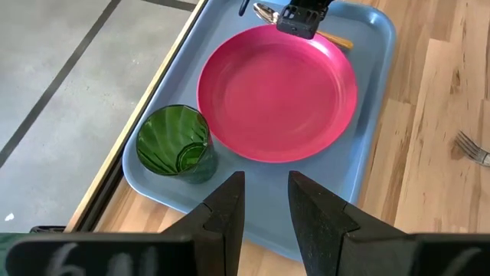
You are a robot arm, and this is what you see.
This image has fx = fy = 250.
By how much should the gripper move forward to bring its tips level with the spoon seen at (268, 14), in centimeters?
42.1 cm
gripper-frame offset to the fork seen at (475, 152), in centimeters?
Right 32.9 cm, then down 8.7 cm, then forward 24.0 cm
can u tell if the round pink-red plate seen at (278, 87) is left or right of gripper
Right
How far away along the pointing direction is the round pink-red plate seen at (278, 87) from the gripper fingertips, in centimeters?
33.2 cm
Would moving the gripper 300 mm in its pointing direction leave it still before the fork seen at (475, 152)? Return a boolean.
False
